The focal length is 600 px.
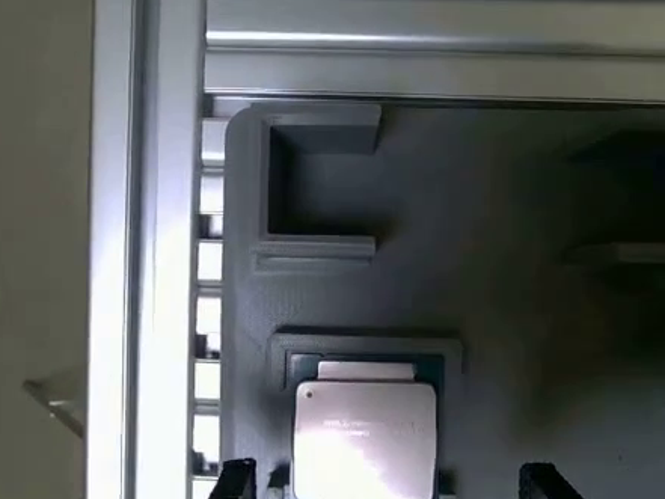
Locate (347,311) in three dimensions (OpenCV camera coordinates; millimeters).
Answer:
(5, 19, 183)

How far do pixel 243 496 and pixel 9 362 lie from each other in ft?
3.491

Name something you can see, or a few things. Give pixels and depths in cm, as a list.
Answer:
- cpu (362,440): 16.8 cm
- ribbed bare-aluminium table (436,20): 19.3 cm
- matt grey plastic tray (557,303): 18.3 cm

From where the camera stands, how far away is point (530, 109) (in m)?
0.193

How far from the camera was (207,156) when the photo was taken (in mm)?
193

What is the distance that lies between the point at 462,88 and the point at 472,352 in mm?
82

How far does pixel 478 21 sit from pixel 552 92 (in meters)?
0.032

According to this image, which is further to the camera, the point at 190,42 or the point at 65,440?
the point at 65,440

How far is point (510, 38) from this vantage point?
0.631ft

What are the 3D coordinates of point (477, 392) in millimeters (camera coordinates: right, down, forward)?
(45, 45, 182)

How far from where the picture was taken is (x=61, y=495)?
1.007 metres

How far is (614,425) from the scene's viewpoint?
0.182 meters

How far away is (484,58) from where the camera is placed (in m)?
0.192

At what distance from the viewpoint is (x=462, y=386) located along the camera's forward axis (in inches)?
7.18

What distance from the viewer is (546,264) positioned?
0.600 ft

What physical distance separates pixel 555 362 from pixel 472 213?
0.053m

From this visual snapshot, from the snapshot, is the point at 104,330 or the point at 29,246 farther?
the point at 29,246

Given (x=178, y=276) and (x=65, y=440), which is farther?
(x=65, y=440)
